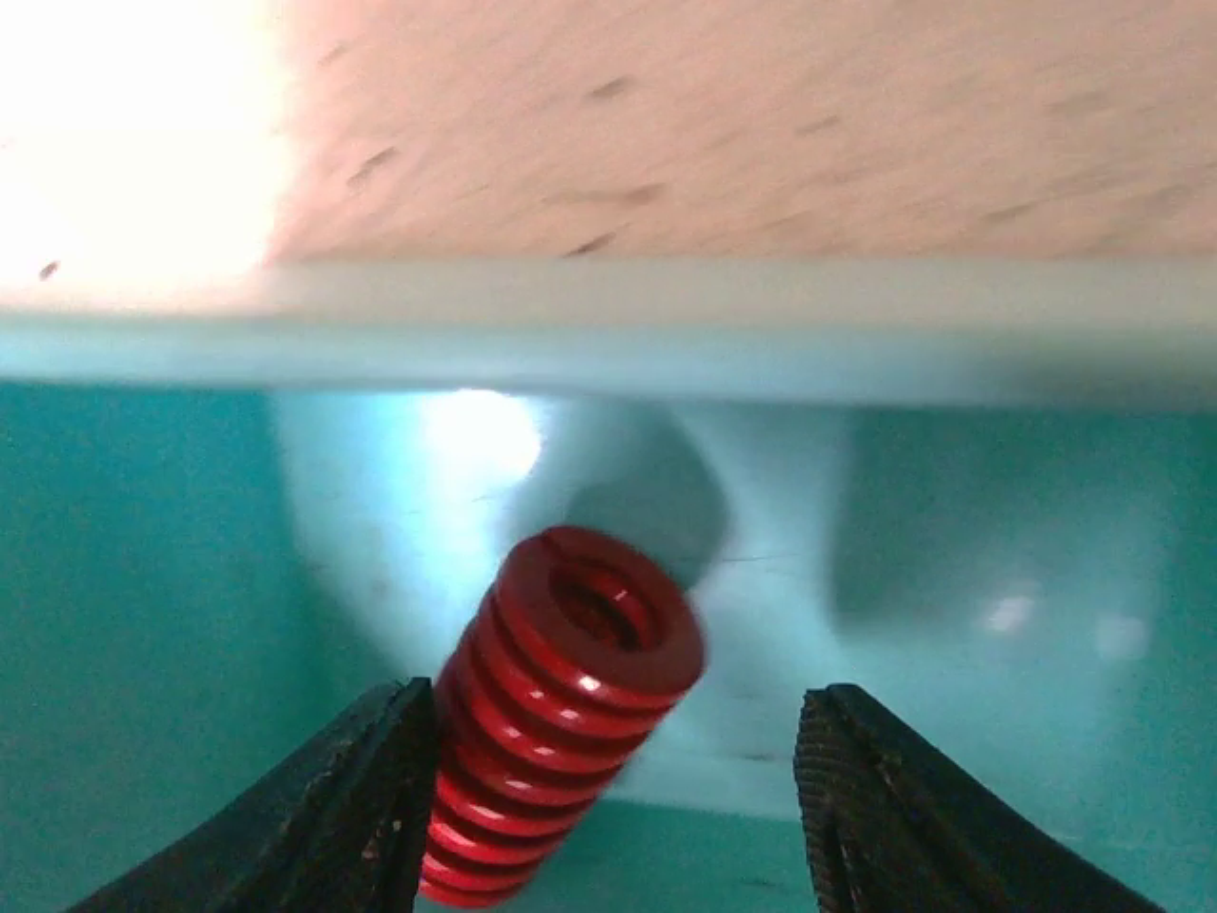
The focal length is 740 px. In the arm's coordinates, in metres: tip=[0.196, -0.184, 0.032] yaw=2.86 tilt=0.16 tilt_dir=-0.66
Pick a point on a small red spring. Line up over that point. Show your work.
Small red spring: at (580, 647)
Spot straight below the gripper: (626, 726)
Error right in the picture ≈ -0.006 m
Error up in the picture ≈ 0.011 m
Picture right, in the arm's axes = (cos(yaw), sin(yaw)) = (cos(2.86), sin(2.86)) = (-0.961, 0.278)
Picture up, in the arm's axes = (-sin(yaw), cos(yaw)) = (-0.278, -0.961)
Move = error right · picture right + error up · picture up = -0.006 · (-0.961, 0.278) + 0.011 · (-0.278, -0.961) = (0.003, -0.012) m
New position = tip + move = (0.196, -0.184) + (0.003, -0.012) = (0.199, -0.196) m
Length of the move = √(0.003² + (-0.012)²) = 0.012 m
Lined up before the move (within 0.02 m)? 0.012 < 0.02, so yes
